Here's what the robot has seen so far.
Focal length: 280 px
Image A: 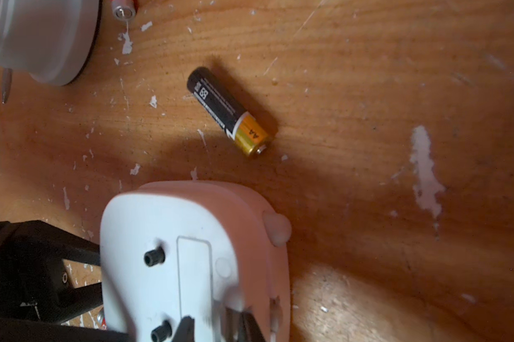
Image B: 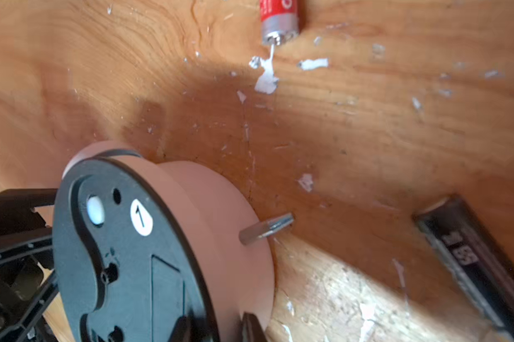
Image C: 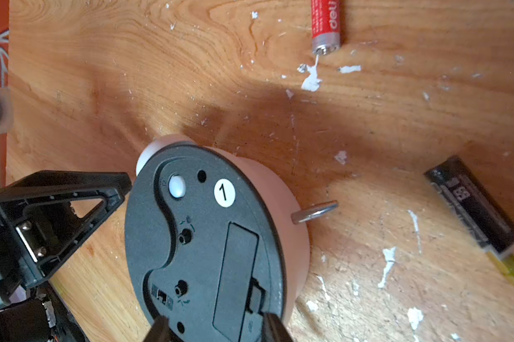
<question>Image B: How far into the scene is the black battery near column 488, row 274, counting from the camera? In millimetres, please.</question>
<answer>73</answer>
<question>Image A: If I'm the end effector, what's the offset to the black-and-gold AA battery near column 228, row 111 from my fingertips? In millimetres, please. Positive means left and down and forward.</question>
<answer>(-3, -55, +58)</answer>
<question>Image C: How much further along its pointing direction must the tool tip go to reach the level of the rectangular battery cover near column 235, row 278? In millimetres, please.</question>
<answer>38</answer>
